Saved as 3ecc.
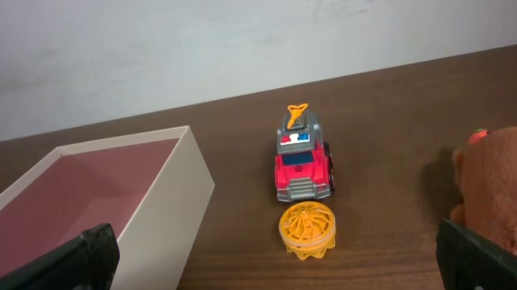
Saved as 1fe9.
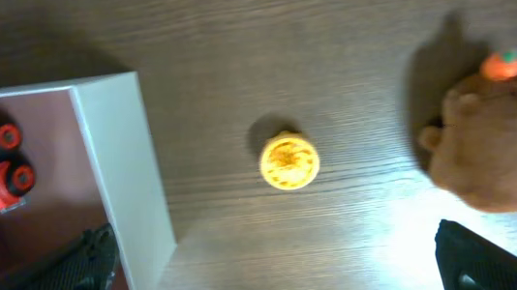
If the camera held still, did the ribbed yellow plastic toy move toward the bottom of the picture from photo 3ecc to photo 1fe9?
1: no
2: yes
1
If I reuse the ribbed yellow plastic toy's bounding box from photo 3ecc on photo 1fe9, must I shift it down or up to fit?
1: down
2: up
2
